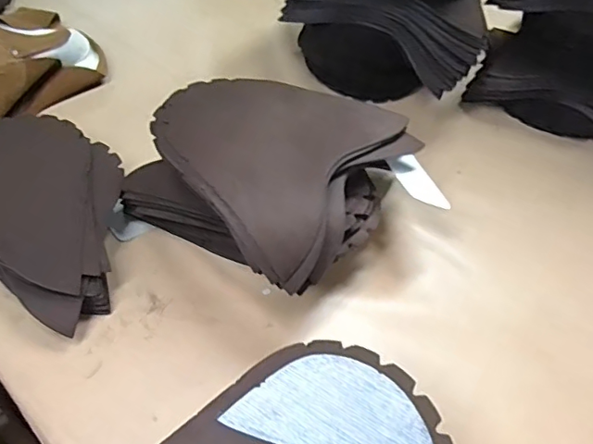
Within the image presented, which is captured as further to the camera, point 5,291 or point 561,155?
point 561,155

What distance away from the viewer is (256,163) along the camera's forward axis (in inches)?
20.11

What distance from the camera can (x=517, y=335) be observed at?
57.3cm

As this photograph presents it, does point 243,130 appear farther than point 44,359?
Yes

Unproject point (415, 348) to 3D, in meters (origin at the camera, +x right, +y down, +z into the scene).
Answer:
(0.112, 0.122, 0.546)

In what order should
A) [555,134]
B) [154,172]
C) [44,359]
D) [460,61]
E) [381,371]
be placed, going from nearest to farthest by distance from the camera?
[381,371] → [44,359] → [154,172] → [460,61] → [555,134]

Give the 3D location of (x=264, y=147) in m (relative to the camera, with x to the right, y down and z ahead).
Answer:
(-0.033, -0.073, 0.524)

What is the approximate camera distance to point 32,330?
47.9 centimetres

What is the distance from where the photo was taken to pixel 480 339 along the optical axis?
0.565 meters

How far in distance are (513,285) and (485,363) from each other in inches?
4.16

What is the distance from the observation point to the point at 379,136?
568 mm

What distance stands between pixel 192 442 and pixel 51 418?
0.479 feet

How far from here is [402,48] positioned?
2.329 ft

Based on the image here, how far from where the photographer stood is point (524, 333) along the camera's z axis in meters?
0.575

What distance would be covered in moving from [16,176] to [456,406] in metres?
0.508

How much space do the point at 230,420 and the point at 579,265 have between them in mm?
438

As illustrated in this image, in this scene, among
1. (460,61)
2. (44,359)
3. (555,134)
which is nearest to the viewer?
(44,359)

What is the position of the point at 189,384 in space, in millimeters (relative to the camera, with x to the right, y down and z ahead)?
(-99, 149, 482)

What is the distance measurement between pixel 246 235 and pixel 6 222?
0.945 feet

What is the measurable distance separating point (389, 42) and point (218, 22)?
32.1 cm

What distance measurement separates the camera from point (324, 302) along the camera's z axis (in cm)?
56.2

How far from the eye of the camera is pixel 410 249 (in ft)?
2.047

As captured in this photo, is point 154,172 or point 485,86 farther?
point 485,86
